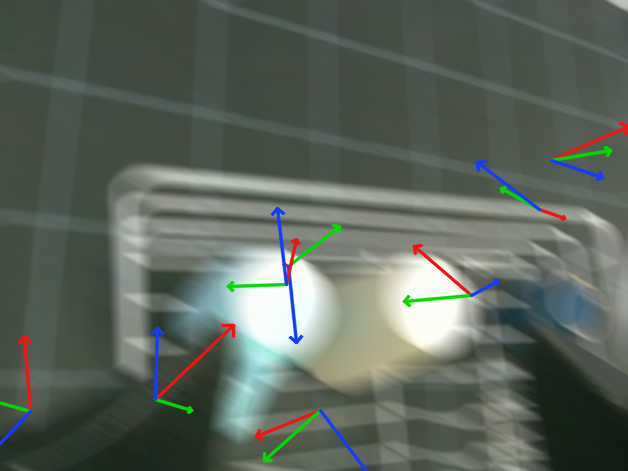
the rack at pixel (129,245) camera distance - 39.3 cm
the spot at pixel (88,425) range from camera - 9.2 cm
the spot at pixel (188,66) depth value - 53.7 cm
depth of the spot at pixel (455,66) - 66.7 cm
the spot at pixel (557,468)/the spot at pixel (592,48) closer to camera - The spot at pixel (557,468)
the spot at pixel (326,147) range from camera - 56.8 cm
